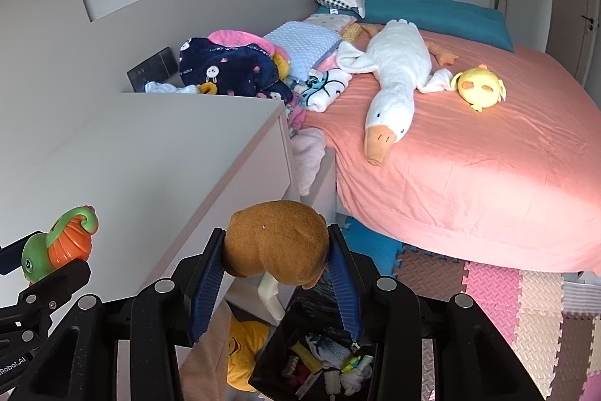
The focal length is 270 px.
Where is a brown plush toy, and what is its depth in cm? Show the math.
Position in the image: (282, 239)
Opposite edges: (226, 232), (328, 249)
Size in pixels = sqrt((328 - 226)^2 + (249 - 232)^2) = 103 px
Actual size: about 4.0 cm
Depth = focal length * actual size / size in pixels = 270 * 4.0 / 103 = 10.5 cm
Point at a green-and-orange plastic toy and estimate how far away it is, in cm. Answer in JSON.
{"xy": [55, 254], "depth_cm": 12.1}
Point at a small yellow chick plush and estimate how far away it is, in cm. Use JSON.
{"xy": [482, 88], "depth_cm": 72.9}
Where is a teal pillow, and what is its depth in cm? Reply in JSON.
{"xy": [430, 12], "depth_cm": 133.0}
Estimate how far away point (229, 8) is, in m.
0.934
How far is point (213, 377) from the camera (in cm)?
38.2
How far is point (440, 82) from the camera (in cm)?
85.9
